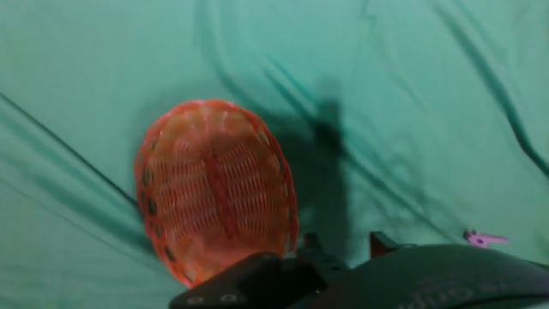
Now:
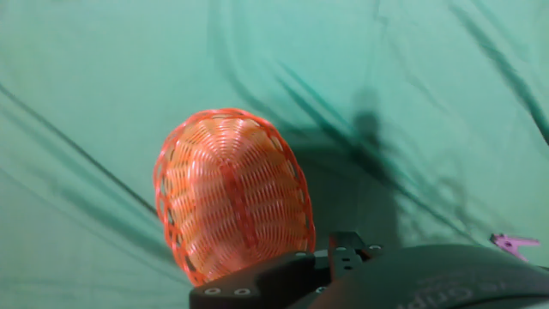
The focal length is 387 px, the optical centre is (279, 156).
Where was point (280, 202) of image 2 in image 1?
[264, 195]
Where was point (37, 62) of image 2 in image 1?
[11, 42]
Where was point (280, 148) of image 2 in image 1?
[267, 142]
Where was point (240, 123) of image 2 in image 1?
[226, 115]
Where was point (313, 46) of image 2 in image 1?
[302, 40]
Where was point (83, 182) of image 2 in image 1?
[58, 170]
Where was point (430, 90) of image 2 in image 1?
[412, 89]
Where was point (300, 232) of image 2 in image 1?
[282, 225]
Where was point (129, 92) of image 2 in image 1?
[109, 78]
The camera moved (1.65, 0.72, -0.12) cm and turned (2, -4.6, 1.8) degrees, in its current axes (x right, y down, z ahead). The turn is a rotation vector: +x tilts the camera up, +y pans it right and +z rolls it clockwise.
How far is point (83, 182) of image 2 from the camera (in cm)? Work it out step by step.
Match in image 1: (58, 170)
Lens distortion: small
Without the rotation = (58, 170) rotated by (-2, 4.6, -1.8) degrees = (98, 189)
Shift in x = 98 - 83 = 15 px
Pixels from centre = 98 - 279 = -181 px
Depth = (focal length * move right - pixels from centre * move ahead) / shift = (387 * 1.65 - (-181) * (-0.12)) / 15 = (638.55 - 21.72) / 15 = 616.83 / 15 = 41.1 cm
